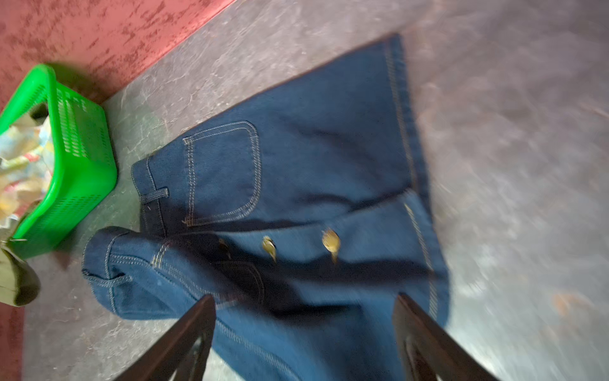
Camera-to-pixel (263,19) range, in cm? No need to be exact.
31 cm.
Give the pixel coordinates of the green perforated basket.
(82,148)
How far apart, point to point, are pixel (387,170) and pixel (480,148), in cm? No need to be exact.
8 cm.
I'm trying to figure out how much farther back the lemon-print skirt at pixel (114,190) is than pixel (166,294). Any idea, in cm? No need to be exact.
No lemon-print skirt in view, so I can't say.
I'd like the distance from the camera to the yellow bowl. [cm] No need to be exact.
No yellow bowl in view, so I can't say.
